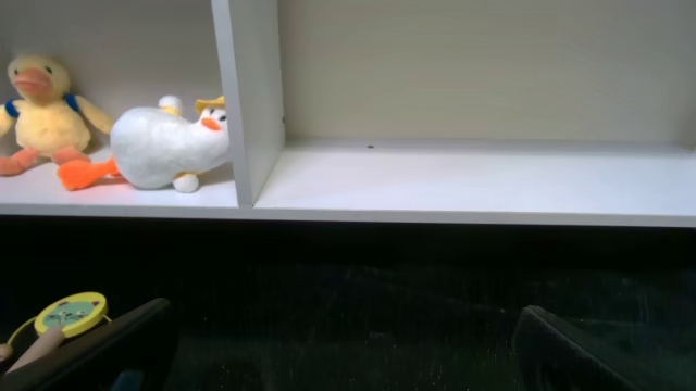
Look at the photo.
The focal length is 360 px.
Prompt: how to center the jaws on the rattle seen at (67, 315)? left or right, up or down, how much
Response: left: 23.7 centimeters, down: 15.3 centimeters

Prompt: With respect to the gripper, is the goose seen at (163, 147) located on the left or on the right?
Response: left

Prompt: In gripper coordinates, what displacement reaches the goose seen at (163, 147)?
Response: left: 16.8 centimeters, down: 3.6 centimeters, forward: 22.5 centimeters

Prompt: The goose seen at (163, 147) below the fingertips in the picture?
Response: no

